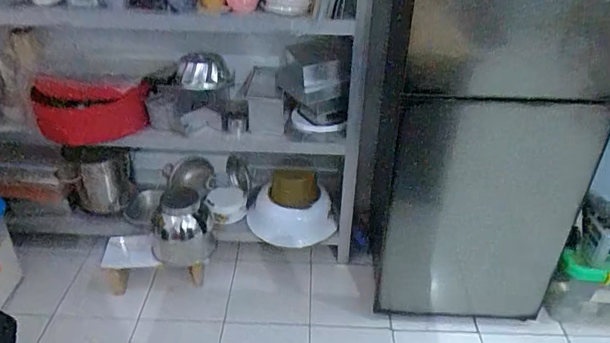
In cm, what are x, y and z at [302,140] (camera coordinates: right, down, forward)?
(-0.9, -11.2, 169.2)

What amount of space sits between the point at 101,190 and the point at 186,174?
324mm

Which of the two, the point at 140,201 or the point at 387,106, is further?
the point at 140,201

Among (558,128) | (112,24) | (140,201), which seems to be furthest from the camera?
(140,201)

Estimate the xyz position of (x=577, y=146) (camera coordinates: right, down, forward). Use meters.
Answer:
(0.760, -0.071, 1.323)

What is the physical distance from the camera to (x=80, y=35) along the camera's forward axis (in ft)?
4.981

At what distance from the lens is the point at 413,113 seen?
4.827 feet

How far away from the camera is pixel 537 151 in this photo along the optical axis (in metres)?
1.381

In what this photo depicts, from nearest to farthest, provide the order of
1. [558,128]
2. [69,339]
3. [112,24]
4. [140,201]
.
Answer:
[558,128] → [112,24] → [69,339] → [140,201]

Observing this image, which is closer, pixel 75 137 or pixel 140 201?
pixel 75 137

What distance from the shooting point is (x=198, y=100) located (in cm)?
157.1

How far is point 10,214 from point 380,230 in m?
1.358

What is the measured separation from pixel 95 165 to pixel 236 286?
690 millimetres

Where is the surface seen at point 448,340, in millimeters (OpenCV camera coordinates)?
(489, 574, 1611)

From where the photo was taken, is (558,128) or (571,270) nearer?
(558,128)

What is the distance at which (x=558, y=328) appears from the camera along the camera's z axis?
1.620 m

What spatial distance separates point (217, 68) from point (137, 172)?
556 mm

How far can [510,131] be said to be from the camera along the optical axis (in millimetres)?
1346

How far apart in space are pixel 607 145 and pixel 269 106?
3.407 ft

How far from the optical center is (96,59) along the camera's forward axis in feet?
5.222

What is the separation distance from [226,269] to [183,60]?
0.746 m

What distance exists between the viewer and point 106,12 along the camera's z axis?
142.9 cm

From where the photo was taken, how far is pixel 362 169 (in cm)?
172.2
